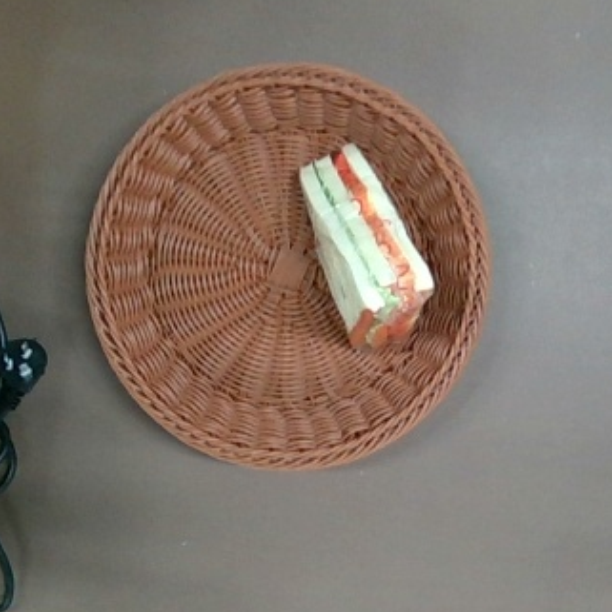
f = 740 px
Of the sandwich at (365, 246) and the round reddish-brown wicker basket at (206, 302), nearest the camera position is the sandwich.
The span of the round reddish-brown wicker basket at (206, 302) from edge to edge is 29.1 cm.
